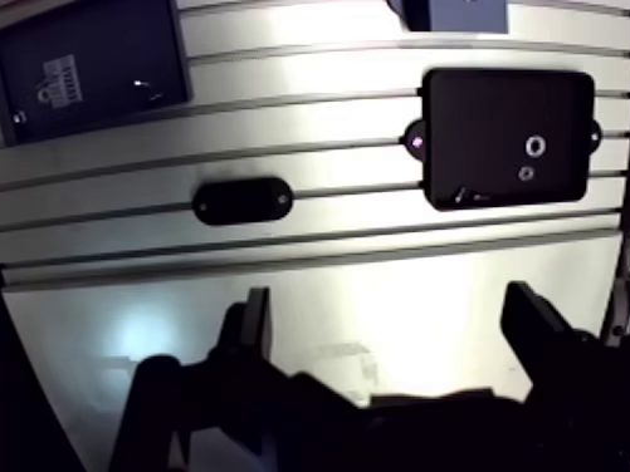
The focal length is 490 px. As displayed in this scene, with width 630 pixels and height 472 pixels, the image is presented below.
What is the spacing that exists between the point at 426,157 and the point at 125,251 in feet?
1.135

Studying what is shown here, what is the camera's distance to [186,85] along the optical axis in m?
0.425

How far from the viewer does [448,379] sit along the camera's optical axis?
604mm

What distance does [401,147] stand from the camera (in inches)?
19.19

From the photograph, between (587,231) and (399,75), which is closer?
(399,75)

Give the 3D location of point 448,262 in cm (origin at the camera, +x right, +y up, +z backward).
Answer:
(15.1, -3.0, -53.4)

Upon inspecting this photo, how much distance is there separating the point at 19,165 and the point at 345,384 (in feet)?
1.554

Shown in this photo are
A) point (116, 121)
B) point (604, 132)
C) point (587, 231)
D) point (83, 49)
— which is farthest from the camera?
point (587, 231)

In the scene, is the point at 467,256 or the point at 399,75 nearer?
the point at 399,75

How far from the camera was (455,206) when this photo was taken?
502 mm

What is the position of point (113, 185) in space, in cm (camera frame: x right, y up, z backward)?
(-21.4, 5.5, -48.3)

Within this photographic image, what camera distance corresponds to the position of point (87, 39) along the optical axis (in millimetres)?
412

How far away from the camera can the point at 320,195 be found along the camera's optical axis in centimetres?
50.7

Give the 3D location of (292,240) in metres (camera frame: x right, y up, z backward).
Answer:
(-0.025, -0.005, -0.525)

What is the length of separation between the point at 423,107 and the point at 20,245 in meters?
0.484

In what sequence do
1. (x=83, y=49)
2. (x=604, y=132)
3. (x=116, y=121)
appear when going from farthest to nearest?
(x=604, y=132) → (x=116, y=121) → (x=83, y=49)

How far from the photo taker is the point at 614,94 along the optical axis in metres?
0.479

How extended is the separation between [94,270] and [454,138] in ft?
1.403

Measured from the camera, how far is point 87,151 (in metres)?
0.464

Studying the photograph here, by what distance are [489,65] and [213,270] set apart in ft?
1.215

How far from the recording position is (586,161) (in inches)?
19.32

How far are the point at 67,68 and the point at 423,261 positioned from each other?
0.435 metres

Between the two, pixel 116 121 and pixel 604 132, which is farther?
pixel 604 132
